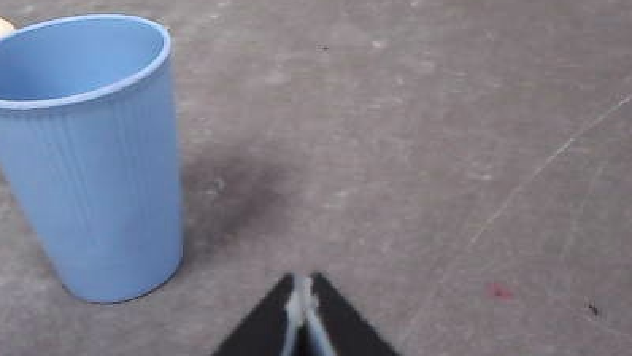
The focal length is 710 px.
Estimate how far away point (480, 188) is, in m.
0.362
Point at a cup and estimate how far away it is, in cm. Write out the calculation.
Position in the image: (111, 218)
Edges: (43, 23), (172, 273)
Span in the image = √((172 − 43)² + (273 − 23)²) = 281 px
Actual span ≈ 12.3 cm
Depth = focal length × actual span / span in the image = 710 × 12.3 / 281 = 31.1 cm
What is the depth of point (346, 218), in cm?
35.0
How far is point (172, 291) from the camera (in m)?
0.317
